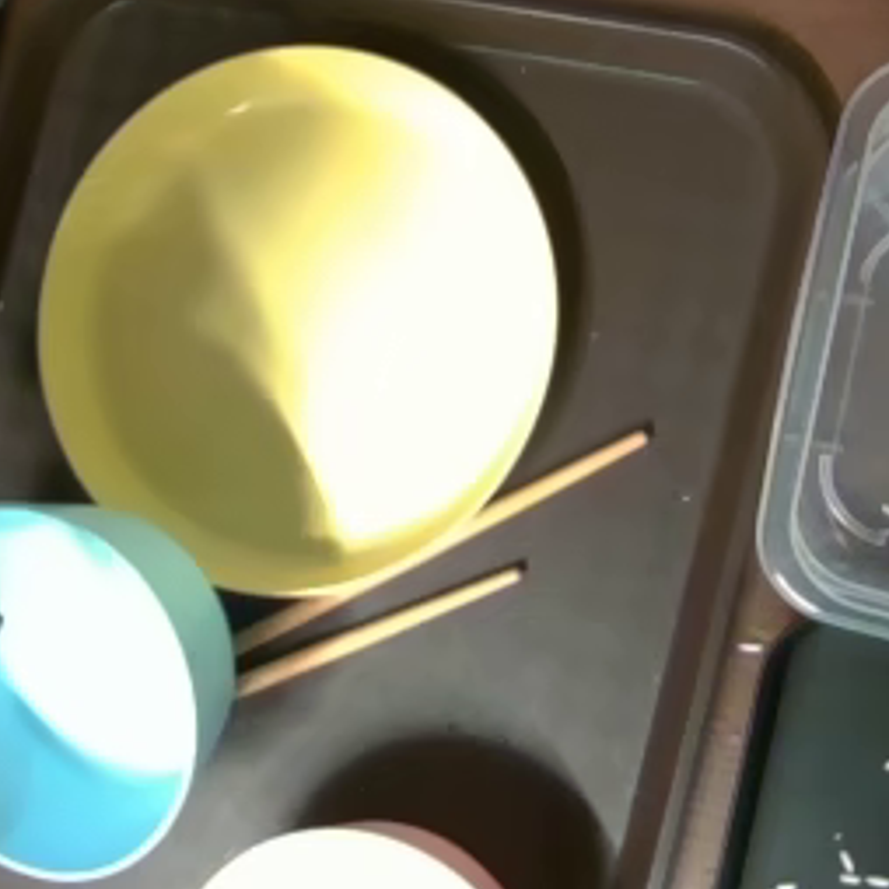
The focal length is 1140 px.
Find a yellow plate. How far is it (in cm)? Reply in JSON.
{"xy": [299, 302], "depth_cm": 40.0}
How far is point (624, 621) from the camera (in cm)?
36.3
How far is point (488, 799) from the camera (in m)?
0.369
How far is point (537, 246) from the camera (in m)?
0.369
